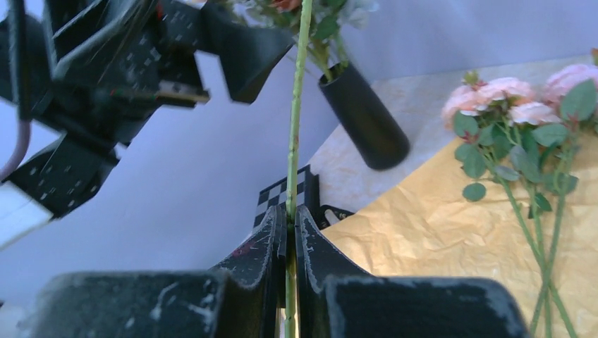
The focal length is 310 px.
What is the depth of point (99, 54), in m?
0.167
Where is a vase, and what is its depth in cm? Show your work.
Position in the image: (379, 137)
Edges: (344, 128), (383, 104)
Apparent span = sqrt((383 - 344)^2 + (128 - 104)^2) = 46 px
True span: about 8.2 cm
Distance from the camera = focal length * true span / apparent span = 310 * 8.2 / 46 = 55.3 cm
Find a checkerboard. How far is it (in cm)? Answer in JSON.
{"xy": [273, 195], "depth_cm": 73.1}
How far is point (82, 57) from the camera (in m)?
0.166
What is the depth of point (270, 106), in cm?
79.5
